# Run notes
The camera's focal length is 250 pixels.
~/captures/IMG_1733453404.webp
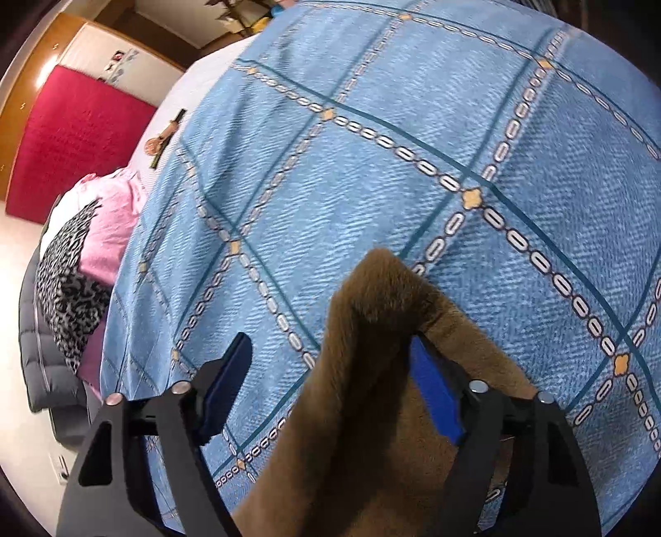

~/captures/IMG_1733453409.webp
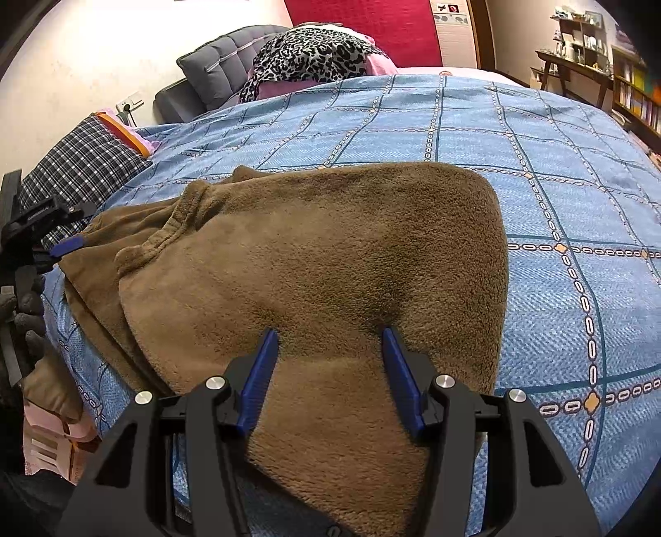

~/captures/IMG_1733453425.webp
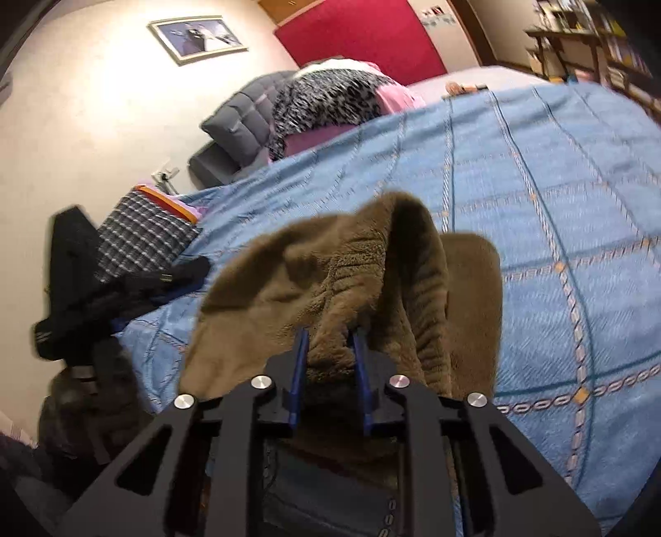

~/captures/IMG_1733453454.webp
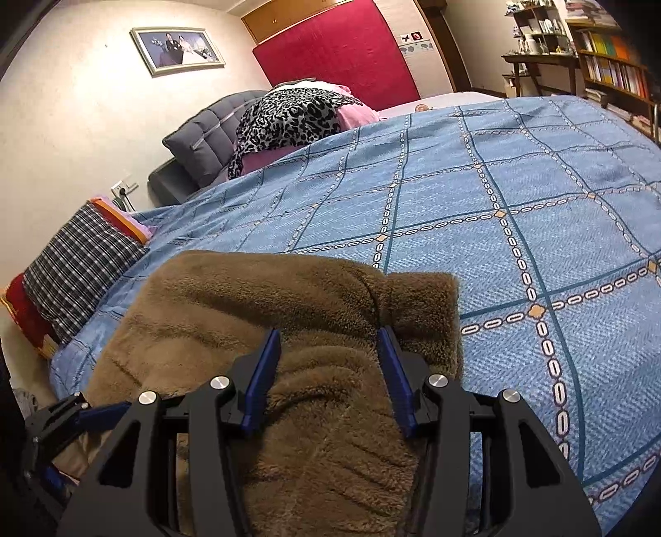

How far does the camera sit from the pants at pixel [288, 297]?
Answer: Around 13.5 centimeters
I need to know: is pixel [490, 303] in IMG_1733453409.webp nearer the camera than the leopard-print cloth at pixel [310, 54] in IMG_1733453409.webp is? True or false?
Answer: True
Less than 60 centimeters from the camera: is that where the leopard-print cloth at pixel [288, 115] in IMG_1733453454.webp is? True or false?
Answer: False
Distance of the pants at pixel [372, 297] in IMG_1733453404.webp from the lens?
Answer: Around 10.4 centimeters
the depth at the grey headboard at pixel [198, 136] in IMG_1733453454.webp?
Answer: Around 123.9 centimeters
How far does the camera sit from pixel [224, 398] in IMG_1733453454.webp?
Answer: Around 6.8 centimeters
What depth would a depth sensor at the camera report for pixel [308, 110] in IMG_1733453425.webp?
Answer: Around 100.6 centimeters
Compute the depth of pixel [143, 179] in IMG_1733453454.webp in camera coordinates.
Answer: Around 112.3 centimeters
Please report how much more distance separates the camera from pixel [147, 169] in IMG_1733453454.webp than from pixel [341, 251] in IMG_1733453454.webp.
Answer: Around 87.9 centimeters
